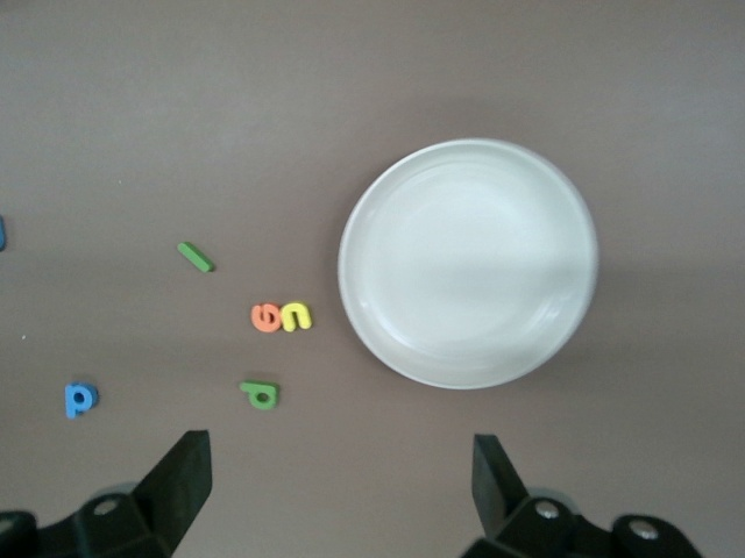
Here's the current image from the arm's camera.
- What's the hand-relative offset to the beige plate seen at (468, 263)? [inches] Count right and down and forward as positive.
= 3.5, -2.0, 8.5
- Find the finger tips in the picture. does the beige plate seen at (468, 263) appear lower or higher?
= higher
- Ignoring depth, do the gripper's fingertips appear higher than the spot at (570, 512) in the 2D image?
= yes
